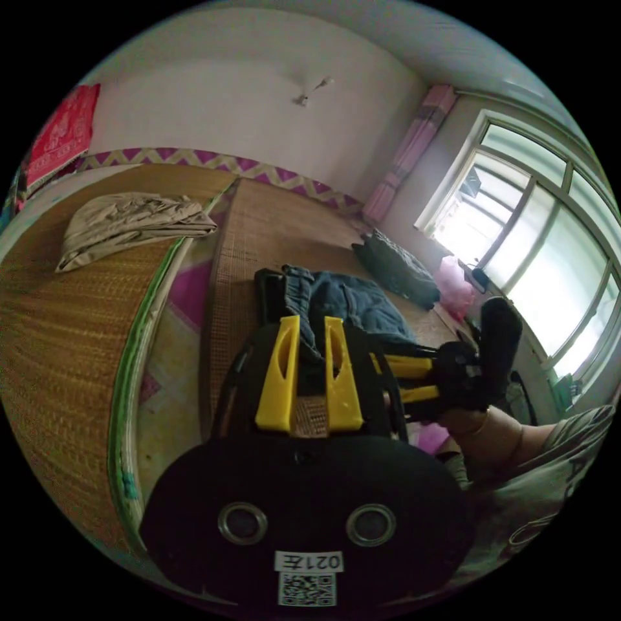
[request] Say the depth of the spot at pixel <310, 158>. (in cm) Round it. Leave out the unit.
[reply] 153
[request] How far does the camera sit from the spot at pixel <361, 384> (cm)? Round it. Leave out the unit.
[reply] 8
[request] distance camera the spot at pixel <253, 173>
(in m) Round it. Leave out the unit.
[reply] 1.50
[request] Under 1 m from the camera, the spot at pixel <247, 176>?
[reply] No.
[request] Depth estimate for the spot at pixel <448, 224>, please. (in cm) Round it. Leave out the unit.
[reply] 148
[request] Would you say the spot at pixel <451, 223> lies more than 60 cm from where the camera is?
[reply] Yes.
